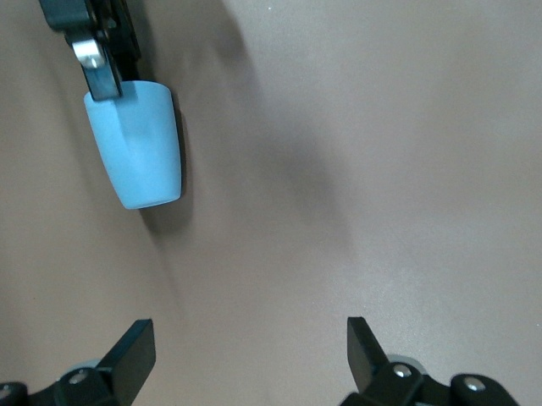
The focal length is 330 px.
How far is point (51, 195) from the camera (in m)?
0.370
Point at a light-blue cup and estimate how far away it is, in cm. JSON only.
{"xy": [134, 127], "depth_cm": 28.4}
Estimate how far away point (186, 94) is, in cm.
34.5
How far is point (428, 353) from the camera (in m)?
0.290
